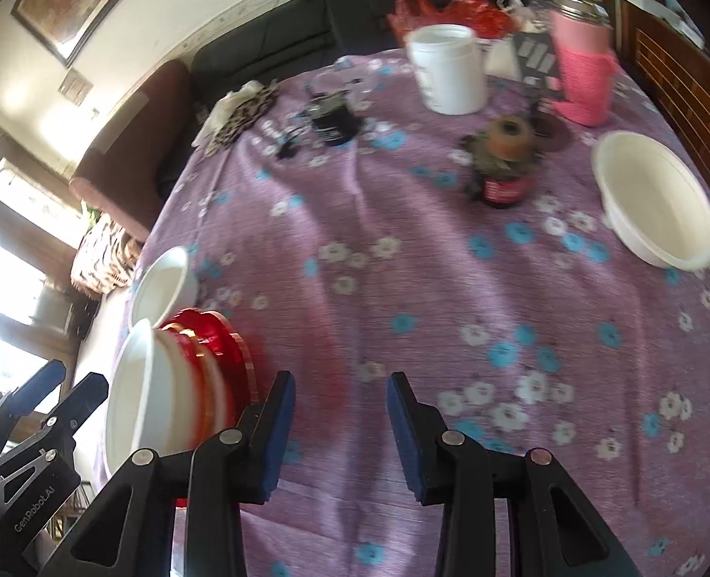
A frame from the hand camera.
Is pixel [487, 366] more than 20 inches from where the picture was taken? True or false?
false

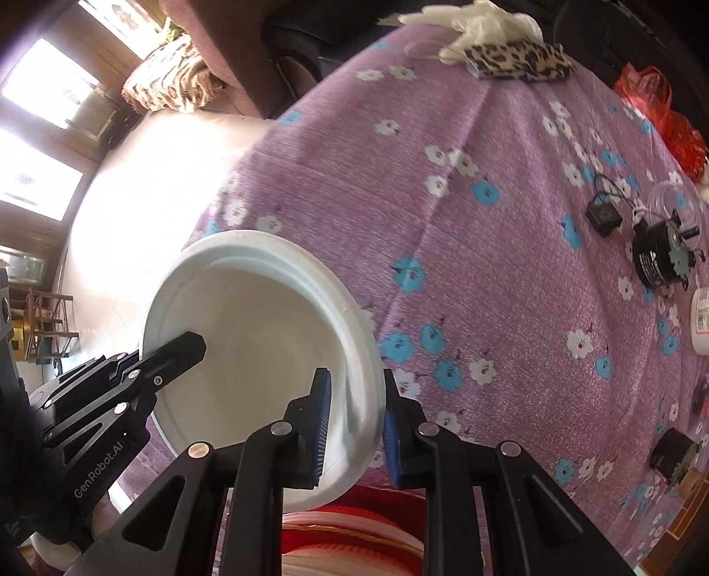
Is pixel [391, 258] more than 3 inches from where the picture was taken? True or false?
true

